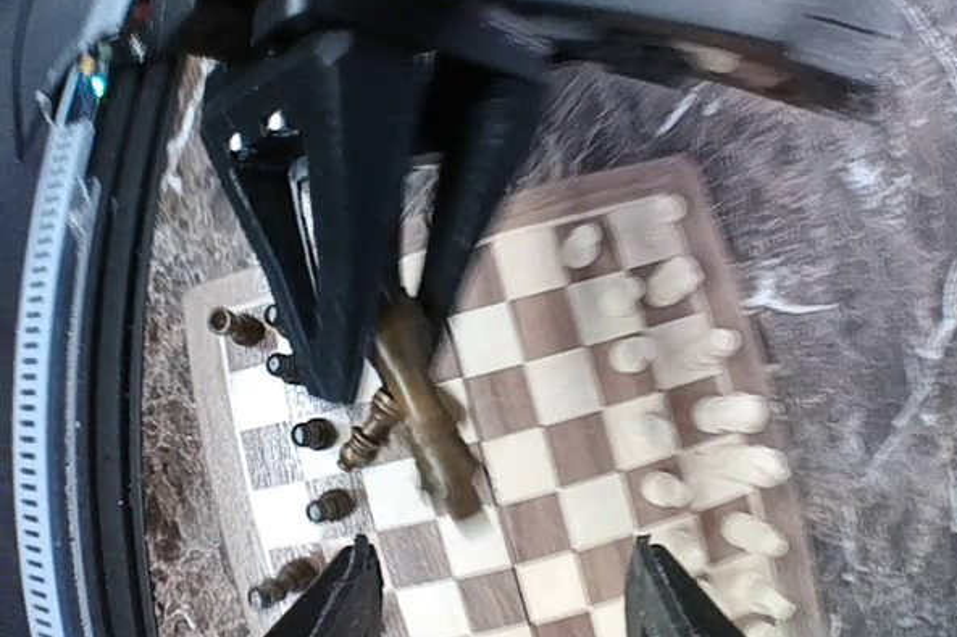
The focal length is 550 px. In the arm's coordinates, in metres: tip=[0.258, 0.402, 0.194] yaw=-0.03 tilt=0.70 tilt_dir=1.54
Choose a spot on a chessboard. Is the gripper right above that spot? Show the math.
Chessboard: at (507, 594)
Going straight down, the gripper lands at: (506, 491)
Error right in the picture ≈ 0.001 m
Error up in the picture ≈ -0.050 m
Picture right, in the arm's axes = (cos(yaw), sin(yaw)) = (cos(-0.03), sin(-0.03)) = (1.000, -0.030)
Picture up, in the arm's axes = (-sin(yaw), cos(yaw)) = (0.030, 1.000)
Move = error right × picture right + error up × picture up = 0.001 × (1.000, -0.030) + (-0.050) × (0.030, 1.000) = (-0.001, -0.050) m
Goal = tip + move = (0.258, 0.402) + (-0.001, -0.050) = (0.257, 0.352) m
Distance to move = √((-0.001)² + (-0.050)²) = 0.050 m
Lined up (within 0.02 m)? 0.050 ≥ 0.02, so no
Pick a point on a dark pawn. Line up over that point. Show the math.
Dark pawn: at (317, 432)
Going straight down, the gripper lands at: (506, 491)
Error right in the picture ≈ -0.085 m
Error up in the picture ≈ 0.025 m
Picture right, in the arm's axes = (cos(yaw), sin(yaw)) = (cos(-0.03), sin(-0.03)) = (1.000, -0.030)
Picture up, in the arm's axes = (-sin(yaw), cos(yaw)) = (0.030, 1.000)
Move = error right × picture right + error up × picture up = -0.085 × (1.000, -0.030) + 0.025 × (0.030, 1.000) = (-0.084, 0.028) m
Goal = tip + move = (0.258, 0.402) + (-0.084, 0.028) = (0.174, 0.430) m
Distance to move = √((-0.084)² + 0.028²) = 0.089 m
Lined up already (within 0.02 m)? 0.089 ≥ 0.02, so no
